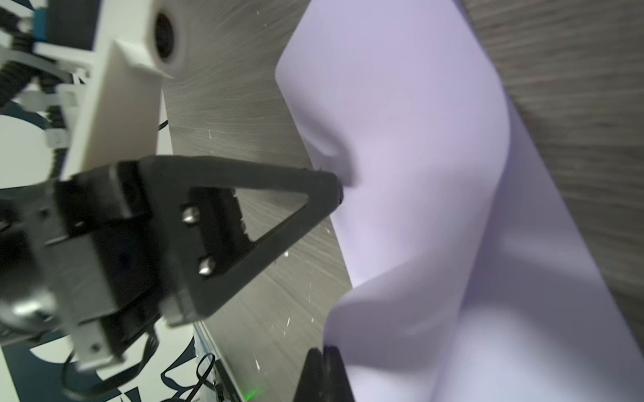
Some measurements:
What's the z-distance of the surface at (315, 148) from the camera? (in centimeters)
Approx. 15.6cm.
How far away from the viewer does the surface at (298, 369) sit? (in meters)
Approx. 0.233m.
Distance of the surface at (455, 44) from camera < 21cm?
Yes.
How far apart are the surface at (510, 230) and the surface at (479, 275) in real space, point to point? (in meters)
Approx. 0.018m.
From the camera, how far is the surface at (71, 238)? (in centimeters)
Approx. 9.6cm.
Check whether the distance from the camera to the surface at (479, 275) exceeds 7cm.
Yes.
